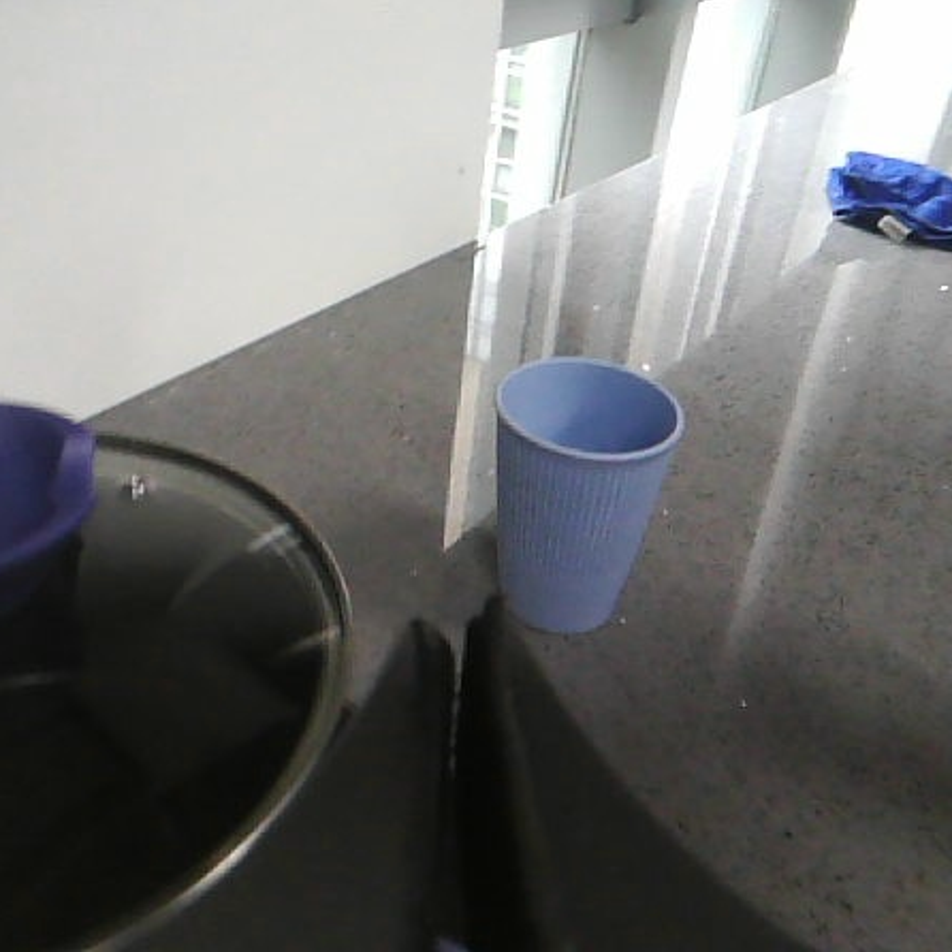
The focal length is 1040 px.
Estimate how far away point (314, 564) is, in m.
0.29
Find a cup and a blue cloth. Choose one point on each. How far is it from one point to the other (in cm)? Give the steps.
Cup: at (624, 423), depth ≈ 48.4 cm
Blue cloth: at (871, 188), depth ≈ 100.0 cm
Offset in the image plane ≈ 37.8 cm
Depth offset = 100.0 - 48.4 = 51.6 cm
Total distance = sqrt(offset in the image plane^2 + depth offset^2) = sqrt(37.8^2 + 51.6^2) = 64.0 cm
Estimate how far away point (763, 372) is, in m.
0.72
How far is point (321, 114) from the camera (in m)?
0.66
